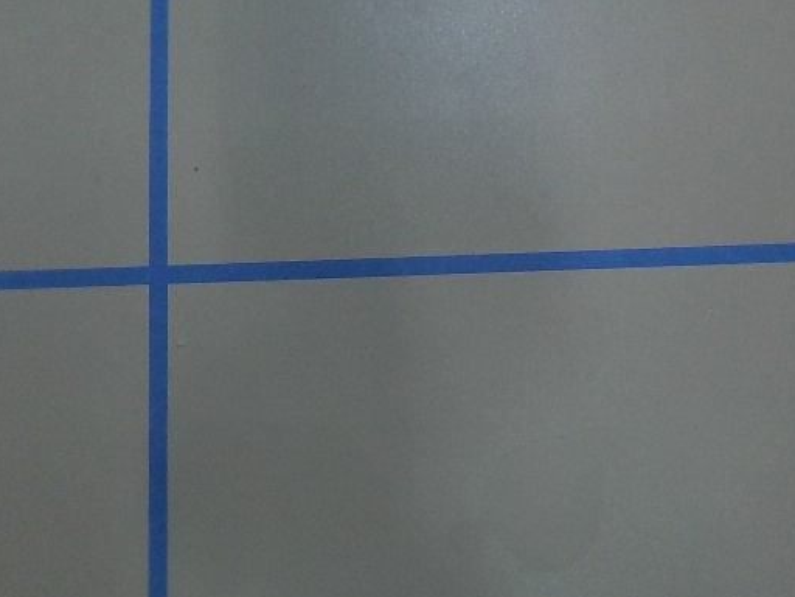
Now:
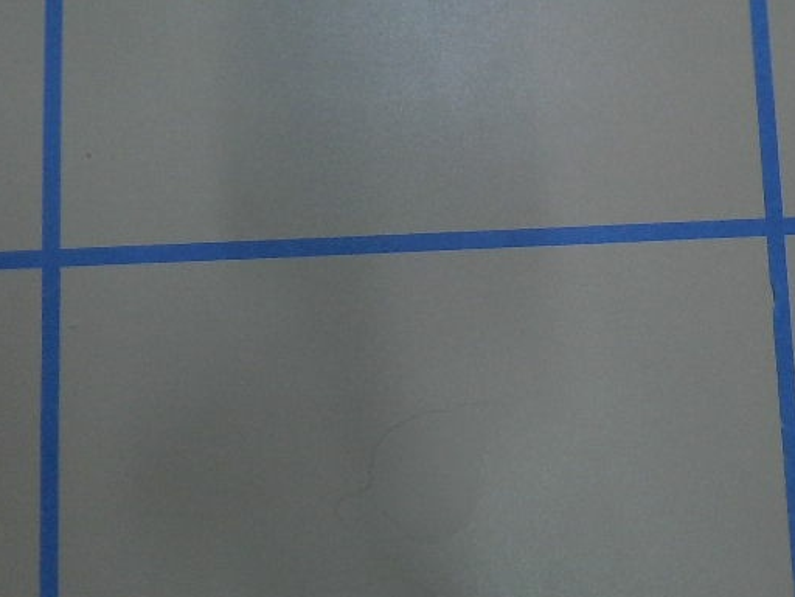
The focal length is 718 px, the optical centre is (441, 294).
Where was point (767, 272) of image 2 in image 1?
out of view
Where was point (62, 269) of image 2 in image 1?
[171, 286]
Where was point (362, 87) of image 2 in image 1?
[477, 100]
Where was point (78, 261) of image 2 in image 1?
[186, 278]
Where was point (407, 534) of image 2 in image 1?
[525, 563]
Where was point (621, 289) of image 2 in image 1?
[748, 313]
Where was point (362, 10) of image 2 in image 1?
[477, 20]
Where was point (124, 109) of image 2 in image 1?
[233, 122]
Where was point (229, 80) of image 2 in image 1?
[340, 92]
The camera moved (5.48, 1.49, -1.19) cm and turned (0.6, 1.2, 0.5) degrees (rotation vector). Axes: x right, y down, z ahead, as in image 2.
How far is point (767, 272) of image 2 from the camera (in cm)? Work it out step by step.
In image 1: out of view, so can't triangulate
Depth by eye ≈ 39.4 cm
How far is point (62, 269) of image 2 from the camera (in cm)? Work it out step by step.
In image 1: (171, 286)
Lens distortion: small
Without the rotation = (171, 286) rotated by (-0.6, -1.2, -0.5) degrees = (154, 296)
Disparity in x = 154 - 62 = 92 px
Pixels from centre = 154 - 441 = -287 px
Depth = (focal length · move right - pixels from centre · move ahead) / disparity = (718 · 5.48 - (-287) · (-1.19)) / 92 = (3934.64 - 341.53) / 92 = 3593.11 / 92 = 39.1 cm
